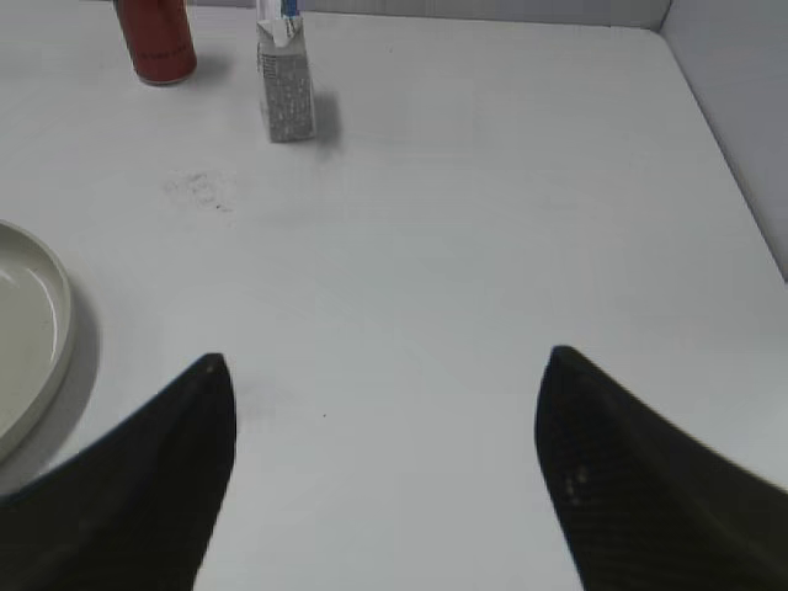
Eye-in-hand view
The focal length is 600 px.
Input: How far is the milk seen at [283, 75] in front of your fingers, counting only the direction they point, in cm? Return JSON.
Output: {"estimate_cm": 41.6}
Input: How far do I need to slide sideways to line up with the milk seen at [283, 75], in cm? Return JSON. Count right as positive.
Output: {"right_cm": -7.9}
